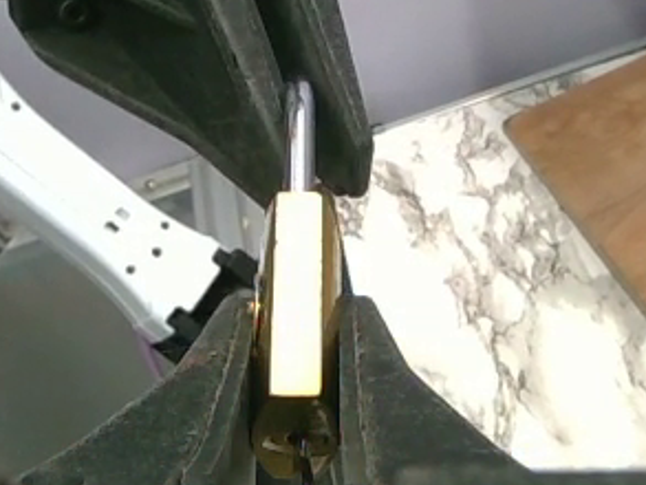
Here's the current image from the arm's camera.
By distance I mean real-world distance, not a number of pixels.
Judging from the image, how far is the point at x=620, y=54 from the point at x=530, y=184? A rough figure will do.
approx 0.18 meters
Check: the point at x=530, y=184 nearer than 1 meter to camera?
Yes
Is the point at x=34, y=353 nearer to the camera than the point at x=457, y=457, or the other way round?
The point at x=457, y=457 is closer.
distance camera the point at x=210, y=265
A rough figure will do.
Looks like 0.52 meters.
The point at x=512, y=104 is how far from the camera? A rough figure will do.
It's 0.76 meters away.
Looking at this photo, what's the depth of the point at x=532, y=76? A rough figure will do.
Looks like 0.79 meters.
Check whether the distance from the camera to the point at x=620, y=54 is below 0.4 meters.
No
